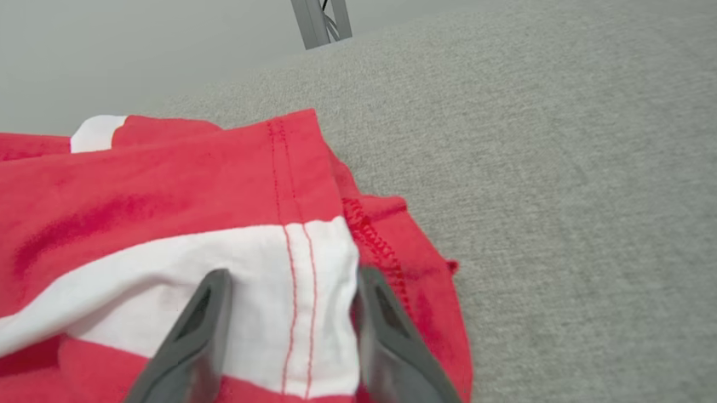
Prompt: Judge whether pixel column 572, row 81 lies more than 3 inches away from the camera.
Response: Yes

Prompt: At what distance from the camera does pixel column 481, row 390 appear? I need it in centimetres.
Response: Roughly 10.1 centimetres

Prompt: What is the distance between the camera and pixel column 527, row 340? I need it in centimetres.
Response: Roughly 10.8 centimetres

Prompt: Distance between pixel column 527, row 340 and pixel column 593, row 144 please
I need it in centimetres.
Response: Roughly 8.1 centimetres

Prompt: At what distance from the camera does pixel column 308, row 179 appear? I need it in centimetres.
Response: Roughly 13.2 centimetres

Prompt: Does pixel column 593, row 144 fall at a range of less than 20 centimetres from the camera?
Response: Yes

